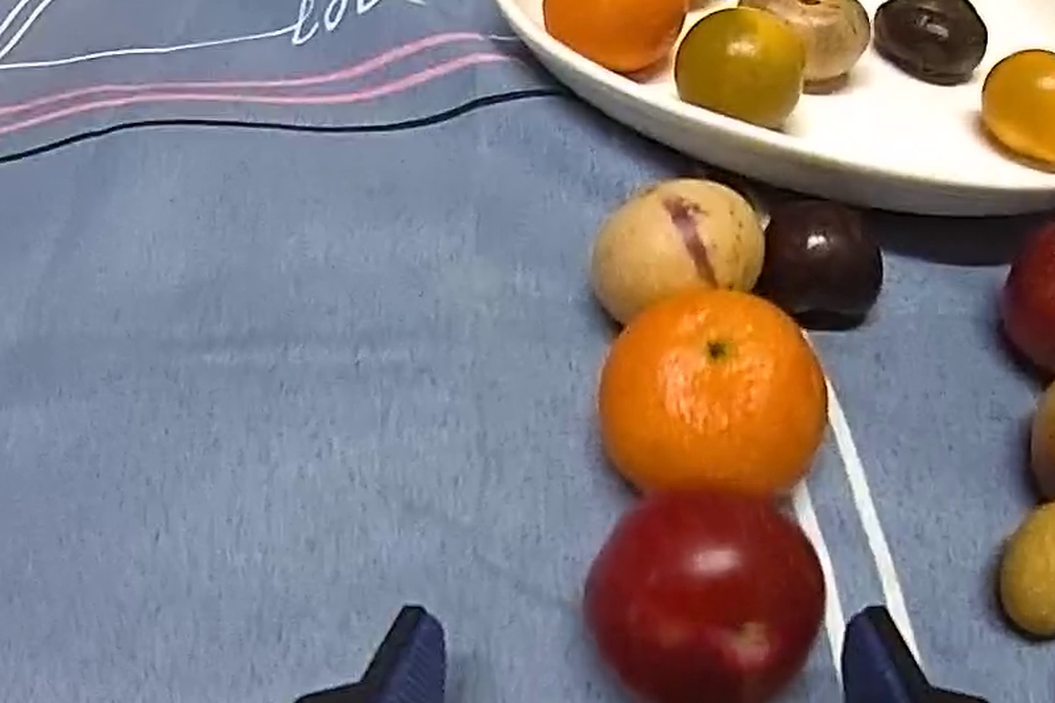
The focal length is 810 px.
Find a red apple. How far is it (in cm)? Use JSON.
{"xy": [707, 604], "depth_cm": 11.6}
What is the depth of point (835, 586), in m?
0.155
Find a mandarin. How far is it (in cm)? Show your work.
Position in the image: (714, 393)
Edges: (599, 387), (827, 397)
Span in pixels = √((827 - 599)² + (397 - 387)²) = 228 px
Real span ≈ 4.3 cm
Depth = focal length × real span / span in pixels = 810 × 4.3 / 228 = 15.3 cm
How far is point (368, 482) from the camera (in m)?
0.161
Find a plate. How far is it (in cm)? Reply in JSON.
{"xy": [905, 169], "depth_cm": 18.7}
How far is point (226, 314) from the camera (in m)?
0.184
